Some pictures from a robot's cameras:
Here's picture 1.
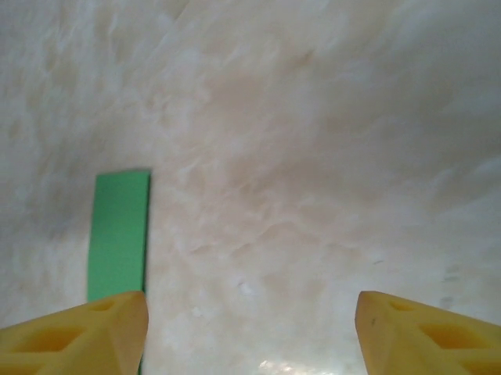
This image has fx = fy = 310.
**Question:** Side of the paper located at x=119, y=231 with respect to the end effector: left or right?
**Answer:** Left

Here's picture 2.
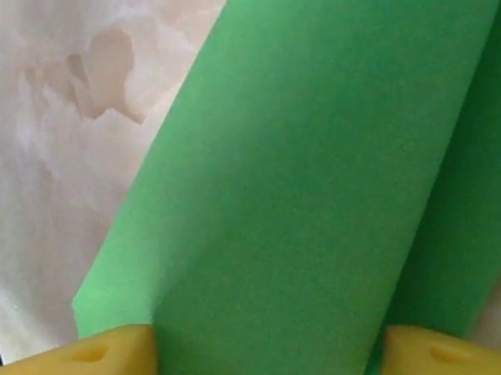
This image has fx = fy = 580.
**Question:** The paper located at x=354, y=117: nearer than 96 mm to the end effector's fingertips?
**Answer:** Yes

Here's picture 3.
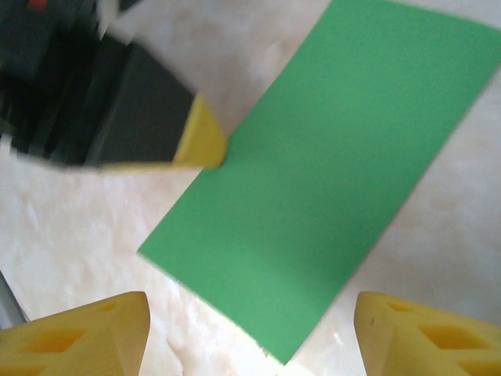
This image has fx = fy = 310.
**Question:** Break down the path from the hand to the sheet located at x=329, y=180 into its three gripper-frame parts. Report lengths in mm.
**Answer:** Right: 43 mm; up: 4 mm; forward: 86 mm

